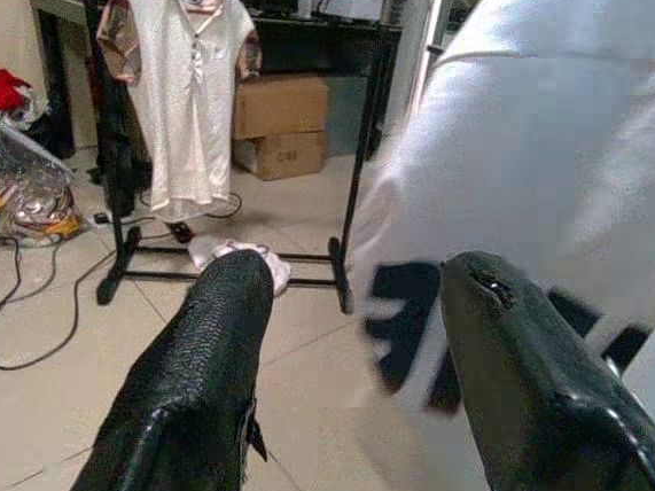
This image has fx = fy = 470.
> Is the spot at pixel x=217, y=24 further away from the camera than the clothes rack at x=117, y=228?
No
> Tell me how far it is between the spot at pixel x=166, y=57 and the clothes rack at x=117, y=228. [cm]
54.9
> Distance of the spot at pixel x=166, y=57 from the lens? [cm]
112.4
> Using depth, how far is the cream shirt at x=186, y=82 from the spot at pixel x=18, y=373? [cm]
78.2
